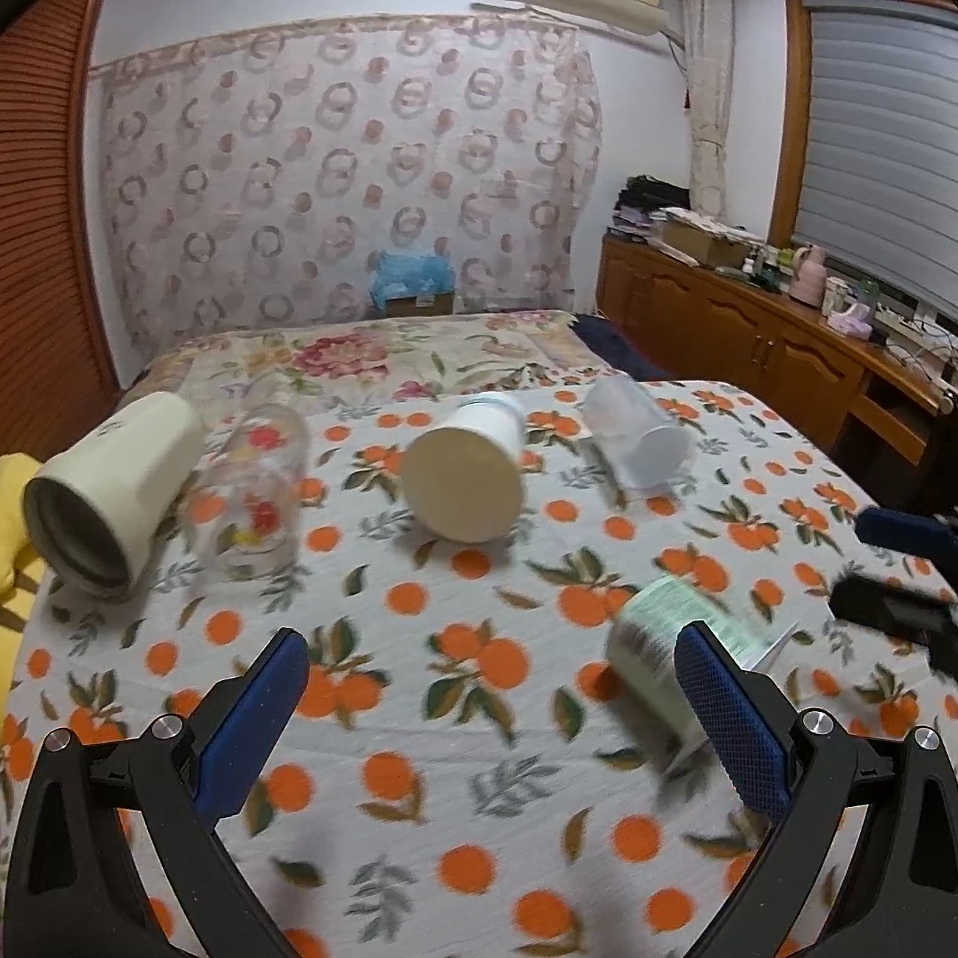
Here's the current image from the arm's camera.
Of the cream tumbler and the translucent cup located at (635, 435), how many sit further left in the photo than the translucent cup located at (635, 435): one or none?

One.

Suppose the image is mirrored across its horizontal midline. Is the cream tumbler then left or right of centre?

Left.

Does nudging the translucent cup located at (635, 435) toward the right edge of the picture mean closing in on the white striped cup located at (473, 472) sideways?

No.

